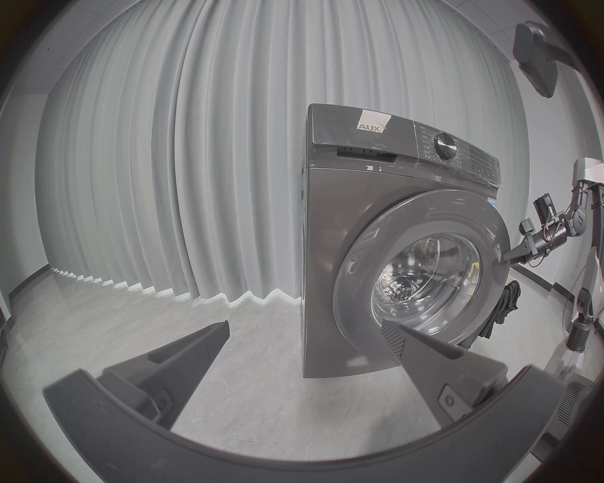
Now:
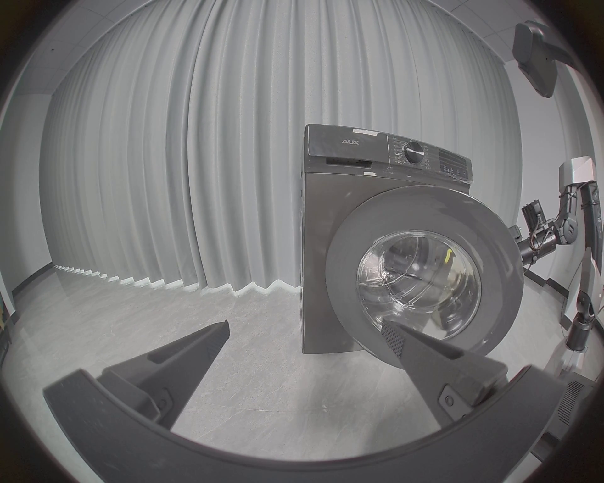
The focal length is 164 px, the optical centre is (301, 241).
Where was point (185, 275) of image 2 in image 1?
[175, 284]
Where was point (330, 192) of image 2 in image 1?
[342, 194]
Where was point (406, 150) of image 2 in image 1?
[436, 143]
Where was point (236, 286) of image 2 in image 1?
[230, 296]
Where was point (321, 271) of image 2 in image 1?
[327, 295]
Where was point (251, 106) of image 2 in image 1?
[245, 96]
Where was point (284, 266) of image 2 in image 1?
[283, 275]
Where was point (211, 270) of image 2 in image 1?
[203, 279]
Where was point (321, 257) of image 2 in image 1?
[328, 279]
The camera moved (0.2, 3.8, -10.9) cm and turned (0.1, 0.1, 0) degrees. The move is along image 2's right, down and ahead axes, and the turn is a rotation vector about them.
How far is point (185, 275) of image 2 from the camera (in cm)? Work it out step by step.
Same point in image 1: (175, 284)
Lens distortion: too large to triangulate
Depth ~ 100.8 cm
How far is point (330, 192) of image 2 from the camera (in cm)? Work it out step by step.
Same point in image 1: (342, 194)
Lens distortion: small
With the camera's turn undone = (342, 194) rotated by (-0.1, -0.1, 0) degrees = (342, 194)
Shift in x = 342 - 330 = 12 px
Pixels from centre = 342 - 301 = 41 px
Depth = (focal length * move right - pixels from centre * move ahead) / shift = (164 * 0.2 - 41 * (-10.9)) / 12 = (32.8 - (-446.9)) / 12 = 479.7 / 12 = 40.0 cm
